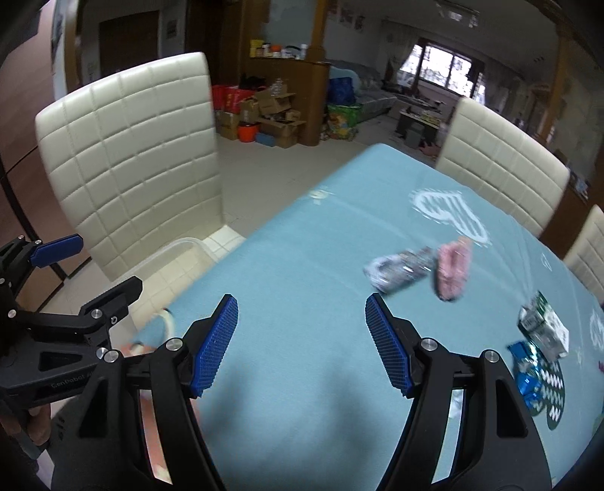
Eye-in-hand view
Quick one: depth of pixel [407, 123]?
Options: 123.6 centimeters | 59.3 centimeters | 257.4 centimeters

257.4 centimeters

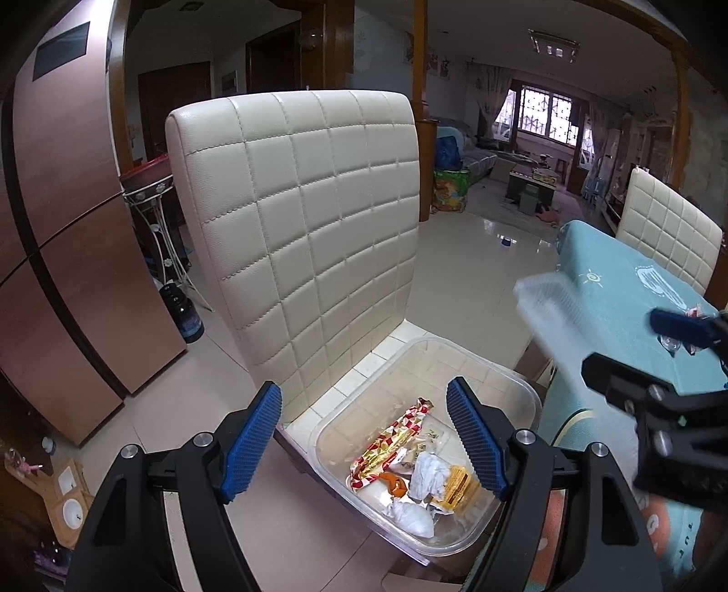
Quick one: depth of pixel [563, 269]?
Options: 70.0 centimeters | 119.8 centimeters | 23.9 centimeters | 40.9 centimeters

40.9 centimeters

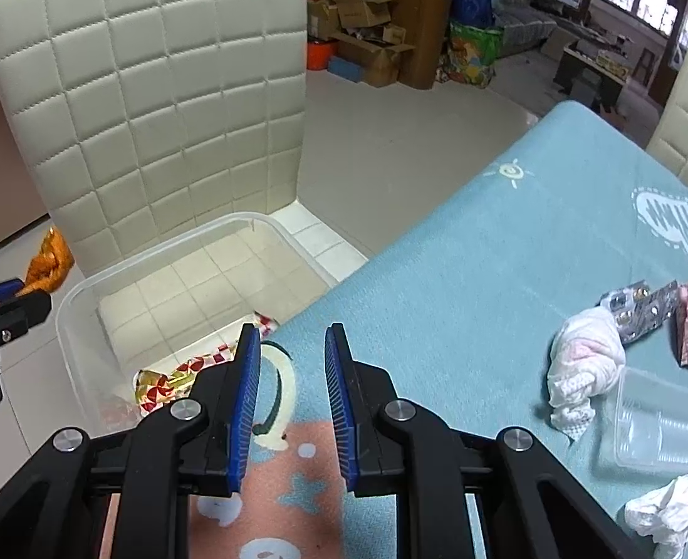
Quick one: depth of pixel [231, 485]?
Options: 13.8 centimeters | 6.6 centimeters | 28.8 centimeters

6.6 centimeters

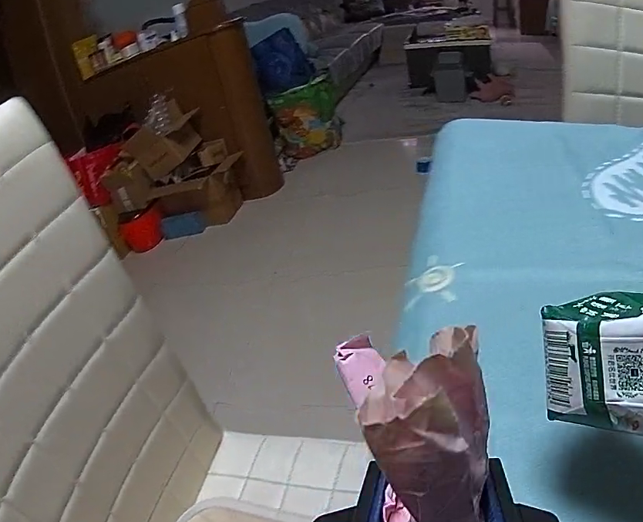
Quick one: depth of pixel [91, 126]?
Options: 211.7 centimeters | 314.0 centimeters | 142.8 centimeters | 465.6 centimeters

211.7 centimeters

